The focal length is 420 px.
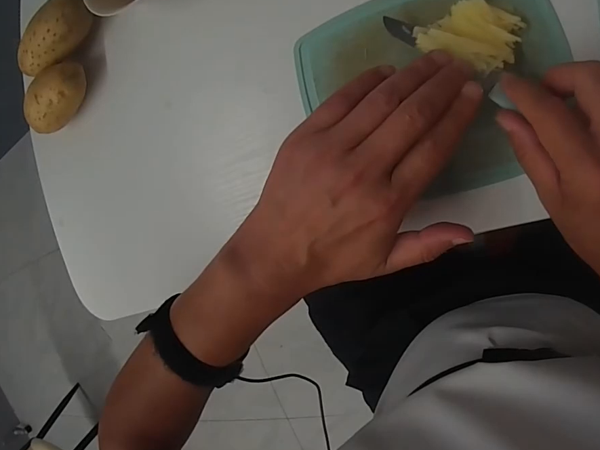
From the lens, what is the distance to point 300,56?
11.46 inches

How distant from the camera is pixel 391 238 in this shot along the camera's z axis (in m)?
0.232

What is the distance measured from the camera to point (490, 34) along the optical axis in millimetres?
224

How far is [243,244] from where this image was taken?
25.0cm

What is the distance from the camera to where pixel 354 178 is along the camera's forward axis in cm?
21.3

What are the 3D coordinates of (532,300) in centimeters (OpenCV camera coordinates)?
(21.2, 6.8, 33.7)

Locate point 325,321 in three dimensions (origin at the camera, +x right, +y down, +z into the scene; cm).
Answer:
(3.2, 12.8, 54.8)

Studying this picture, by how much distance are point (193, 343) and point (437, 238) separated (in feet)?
0.542

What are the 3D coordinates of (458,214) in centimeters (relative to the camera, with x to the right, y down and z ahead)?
(10.9, -0.8, 27.5)

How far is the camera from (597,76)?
0.161m

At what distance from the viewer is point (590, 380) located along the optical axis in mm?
211

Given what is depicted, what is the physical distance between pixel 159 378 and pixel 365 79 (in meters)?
0.228

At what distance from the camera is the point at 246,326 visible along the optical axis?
0.257m

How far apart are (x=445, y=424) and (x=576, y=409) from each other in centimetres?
8.7

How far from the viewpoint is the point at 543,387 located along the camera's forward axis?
21.8 centimetres
